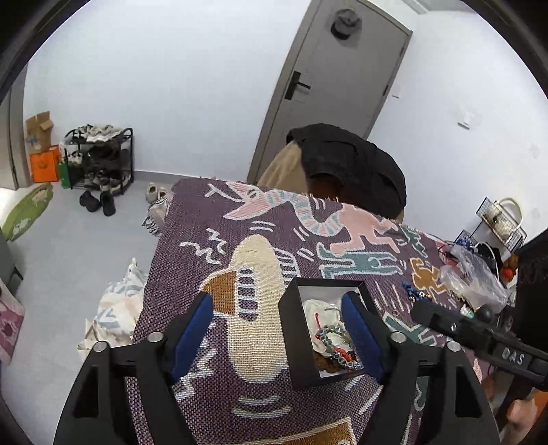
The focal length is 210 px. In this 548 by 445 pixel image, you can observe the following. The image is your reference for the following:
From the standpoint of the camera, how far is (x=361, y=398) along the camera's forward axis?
18.6 cm

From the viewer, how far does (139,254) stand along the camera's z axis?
105.1cm

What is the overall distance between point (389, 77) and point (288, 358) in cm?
199.5

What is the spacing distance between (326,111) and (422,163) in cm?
82.6

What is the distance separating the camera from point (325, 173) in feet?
1.931

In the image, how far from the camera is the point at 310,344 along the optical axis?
17.3cm

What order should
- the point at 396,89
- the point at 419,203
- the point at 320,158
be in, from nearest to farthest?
the point at 320,158, the point at 419,203, the point at 396,89

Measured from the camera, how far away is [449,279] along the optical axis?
1.283 ft

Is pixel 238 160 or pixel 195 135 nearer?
pixel 195 135

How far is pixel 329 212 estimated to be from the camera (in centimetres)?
46.1

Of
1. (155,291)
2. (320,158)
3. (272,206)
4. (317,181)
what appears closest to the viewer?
(155,291)

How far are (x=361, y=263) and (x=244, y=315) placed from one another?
253mm

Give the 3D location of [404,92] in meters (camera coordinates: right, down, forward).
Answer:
(0.992, -1.125, 1.110)

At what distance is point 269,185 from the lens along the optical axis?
661mm

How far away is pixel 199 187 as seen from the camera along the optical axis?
1.231 ft

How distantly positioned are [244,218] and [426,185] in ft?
3.953

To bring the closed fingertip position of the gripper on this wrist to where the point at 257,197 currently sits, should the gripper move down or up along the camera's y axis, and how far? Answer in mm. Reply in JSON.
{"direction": "up", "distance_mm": 115}

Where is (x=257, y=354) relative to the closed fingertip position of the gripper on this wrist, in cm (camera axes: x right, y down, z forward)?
(-2.0, 9.2, 7.5)

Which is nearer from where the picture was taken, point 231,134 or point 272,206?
point 272,206

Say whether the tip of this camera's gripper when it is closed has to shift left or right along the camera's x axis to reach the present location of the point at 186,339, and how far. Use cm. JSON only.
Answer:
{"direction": "left", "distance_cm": 3.8}

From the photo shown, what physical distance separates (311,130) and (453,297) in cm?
66.6

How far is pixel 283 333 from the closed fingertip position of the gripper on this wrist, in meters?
0.127

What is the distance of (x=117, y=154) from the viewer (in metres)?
1.144

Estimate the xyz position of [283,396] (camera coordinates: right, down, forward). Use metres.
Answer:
(0.008, 0.164, 0.175)

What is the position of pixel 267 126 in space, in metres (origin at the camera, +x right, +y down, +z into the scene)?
(-0.065, -0.841, 1.439)

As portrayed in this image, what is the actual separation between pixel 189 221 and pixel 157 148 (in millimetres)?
1499

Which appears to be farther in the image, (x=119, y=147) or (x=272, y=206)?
(x=119, y=147)
